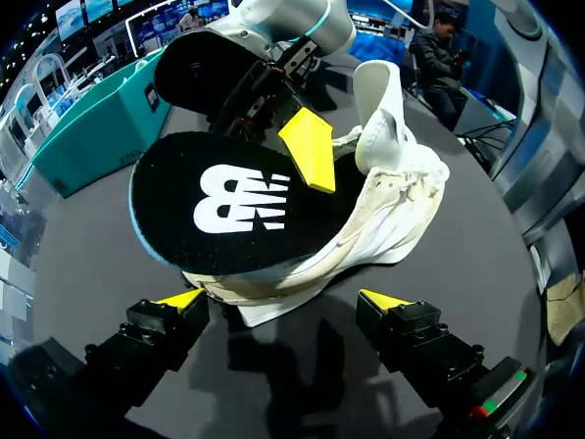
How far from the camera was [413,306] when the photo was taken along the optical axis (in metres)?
0.073

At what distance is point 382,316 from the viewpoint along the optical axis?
77 mm

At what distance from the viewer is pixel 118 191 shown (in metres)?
0.250

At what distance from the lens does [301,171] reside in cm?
9.3

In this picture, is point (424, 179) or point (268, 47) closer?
point (424, 179)

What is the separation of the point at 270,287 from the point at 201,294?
0.041m

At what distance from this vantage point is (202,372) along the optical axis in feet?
0.454

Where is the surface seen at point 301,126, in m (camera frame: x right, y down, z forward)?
(0.004, -0.046, 0.097)

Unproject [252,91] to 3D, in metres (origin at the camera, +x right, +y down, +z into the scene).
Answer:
(-0.029, -0.091, 0.125)

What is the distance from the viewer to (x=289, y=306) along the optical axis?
165 mm

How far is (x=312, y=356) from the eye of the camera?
0.496 feet

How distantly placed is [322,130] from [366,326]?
4.11 inches

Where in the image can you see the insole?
(231, 205)

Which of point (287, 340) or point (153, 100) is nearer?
point (287, 340)

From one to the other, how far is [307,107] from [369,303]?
0.348 ft

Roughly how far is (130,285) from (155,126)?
0.288 m

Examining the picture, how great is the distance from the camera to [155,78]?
0.318ft

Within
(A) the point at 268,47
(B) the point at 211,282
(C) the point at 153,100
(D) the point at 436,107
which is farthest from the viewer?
(D) the point at 436,107
